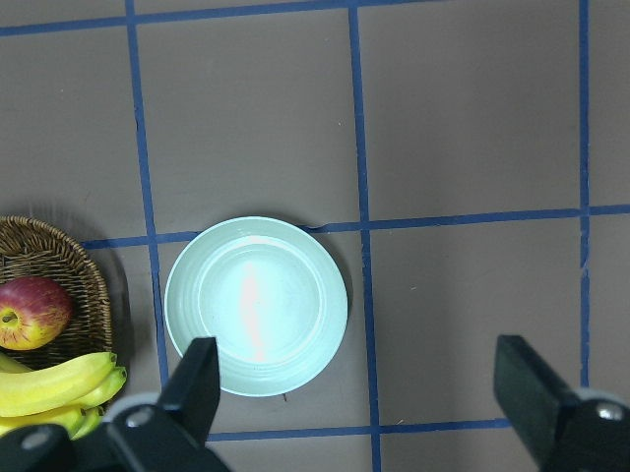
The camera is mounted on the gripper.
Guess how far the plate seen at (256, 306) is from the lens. 20.2 inches
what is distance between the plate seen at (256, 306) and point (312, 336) 2.8 inches
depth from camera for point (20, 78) 19.8 inches
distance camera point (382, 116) 19.6 inches
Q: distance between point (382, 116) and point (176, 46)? 9.2 inches
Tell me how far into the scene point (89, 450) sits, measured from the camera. 3.8 inches
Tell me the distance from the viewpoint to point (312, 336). 20.1 inches
